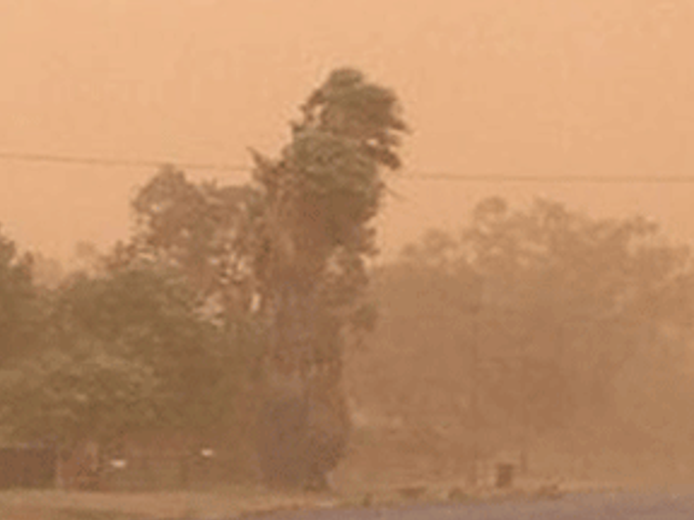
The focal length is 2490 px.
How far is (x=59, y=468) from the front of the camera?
3118 inches

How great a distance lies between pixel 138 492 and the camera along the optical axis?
76.8 metres

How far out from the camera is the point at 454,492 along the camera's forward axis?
252 feet

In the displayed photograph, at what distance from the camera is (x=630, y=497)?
3088 inches

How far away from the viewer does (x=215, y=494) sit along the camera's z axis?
2955 inches

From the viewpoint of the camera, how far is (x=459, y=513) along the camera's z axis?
5526 centimetres

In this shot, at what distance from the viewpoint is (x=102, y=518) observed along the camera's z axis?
5096cm

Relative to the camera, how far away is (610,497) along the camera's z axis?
77585 millimetres

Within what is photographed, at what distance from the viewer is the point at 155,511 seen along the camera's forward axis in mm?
56005
